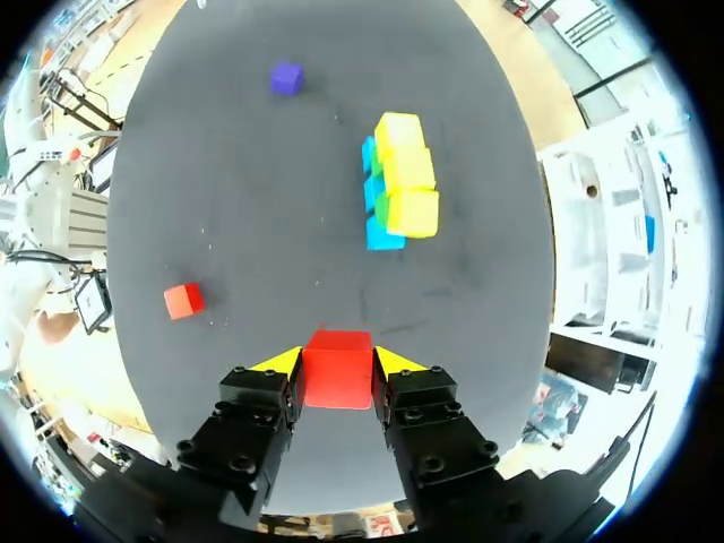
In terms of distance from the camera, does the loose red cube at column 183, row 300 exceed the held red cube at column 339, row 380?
Yes
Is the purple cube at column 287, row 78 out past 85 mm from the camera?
Yes
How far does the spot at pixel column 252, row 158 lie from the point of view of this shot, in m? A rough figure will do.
Roughly 0.23 m from the viewpoint.
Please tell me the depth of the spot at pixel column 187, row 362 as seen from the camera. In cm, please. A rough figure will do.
22 cm from the camera.
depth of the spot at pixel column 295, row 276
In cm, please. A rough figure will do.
The spot at pixel column 295, row 276 sits about 24 cm away.
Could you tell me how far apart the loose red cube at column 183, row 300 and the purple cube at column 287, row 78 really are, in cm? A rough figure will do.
approx 26 cm
